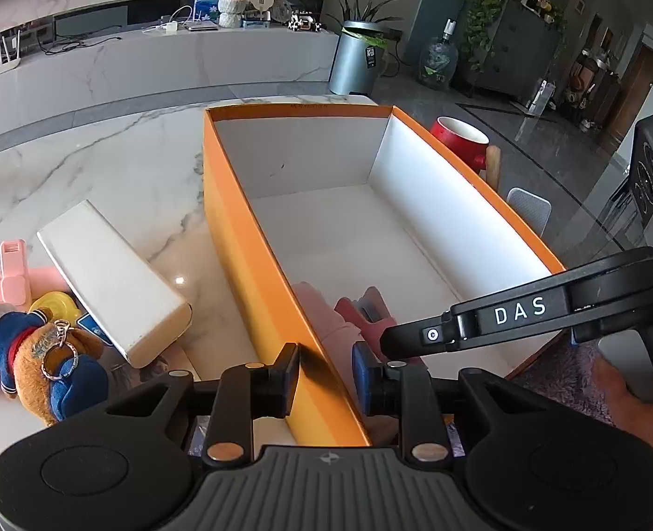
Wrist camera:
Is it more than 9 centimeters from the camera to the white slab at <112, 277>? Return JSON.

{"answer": true}

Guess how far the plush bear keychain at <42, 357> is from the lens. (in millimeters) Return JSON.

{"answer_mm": 158}

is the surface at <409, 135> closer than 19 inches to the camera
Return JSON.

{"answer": true}

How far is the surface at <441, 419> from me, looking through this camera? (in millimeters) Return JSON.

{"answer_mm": 69}

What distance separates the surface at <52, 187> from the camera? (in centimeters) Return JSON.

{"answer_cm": 32.8}

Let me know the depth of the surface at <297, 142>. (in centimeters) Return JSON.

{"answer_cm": 34.6}

